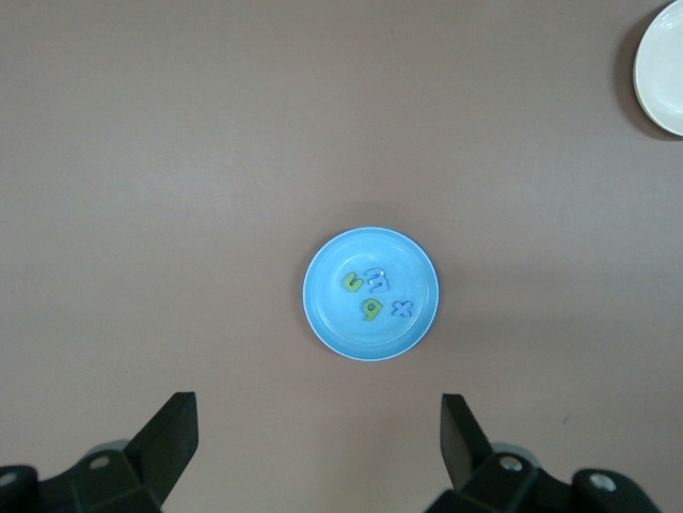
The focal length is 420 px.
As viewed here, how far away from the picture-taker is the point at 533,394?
0.655 meters

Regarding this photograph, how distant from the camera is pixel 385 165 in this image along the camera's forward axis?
2.026ft

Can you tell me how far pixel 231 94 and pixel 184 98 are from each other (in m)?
0.069

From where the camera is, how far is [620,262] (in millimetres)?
639

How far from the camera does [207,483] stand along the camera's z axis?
2.165 feet

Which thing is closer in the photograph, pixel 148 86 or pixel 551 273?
pixel 148 86

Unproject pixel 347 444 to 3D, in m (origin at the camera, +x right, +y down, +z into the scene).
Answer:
(0.004, 0.291, 0.657)

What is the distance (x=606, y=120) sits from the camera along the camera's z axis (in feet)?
2.030

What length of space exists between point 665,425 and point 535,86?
1.905ft

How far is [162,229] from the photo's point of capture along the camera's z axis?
2.031 feet

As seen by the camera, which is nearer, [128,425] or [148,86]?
[148,86]

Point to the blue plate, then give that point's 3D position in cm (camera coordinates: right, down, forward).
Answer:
(370, 294), at (3.9, 5.0, 62.8)

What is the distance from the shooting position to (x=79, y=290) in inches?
24.60

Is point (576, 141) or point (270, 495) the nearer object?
point (576, 141)

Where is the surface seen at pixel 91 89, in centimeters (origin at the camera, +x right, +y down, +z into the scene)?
(-37.0, -25.0, 59.7)

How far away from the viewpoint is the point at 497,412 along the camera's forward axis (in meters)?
0.657

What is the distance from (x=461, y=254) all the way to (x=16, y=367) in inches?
27.86

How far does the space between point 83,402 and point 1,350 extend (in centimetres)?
14.6
